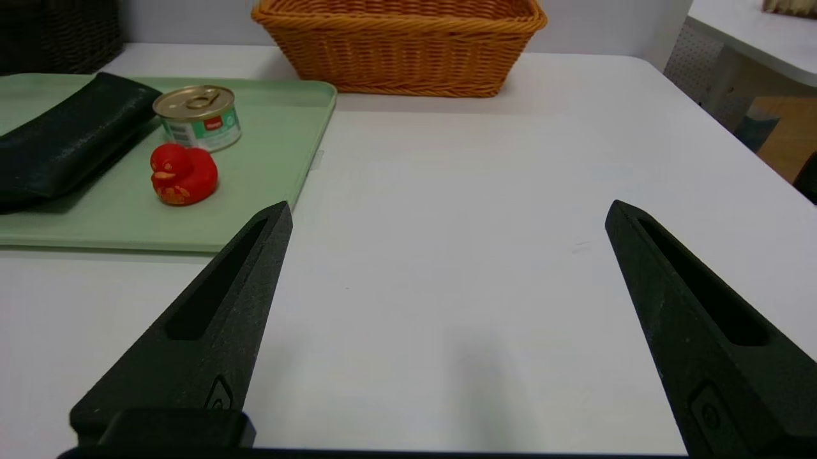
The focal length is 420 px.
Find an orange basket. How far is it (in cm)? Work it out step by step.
Pixel: (381, 46)
Edges: (281, 48), (523, 48)
Span in pixels = 523 - 281 = 242 px
Actual span: about 24.4 cm
Distance = focal length * actual span / span in pixels = 420 * 24.4 / 242 = 42.3 cm
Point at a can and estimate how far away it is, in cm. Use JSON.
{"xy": [194, 109], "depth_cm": 34.4}
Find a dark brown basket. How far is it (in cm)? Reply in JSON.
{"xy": [60, 36], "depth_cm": 44.9}
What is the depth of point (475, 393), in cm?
20.0
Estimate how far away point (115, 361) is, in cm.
21.0
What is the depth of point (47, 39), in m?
0.440
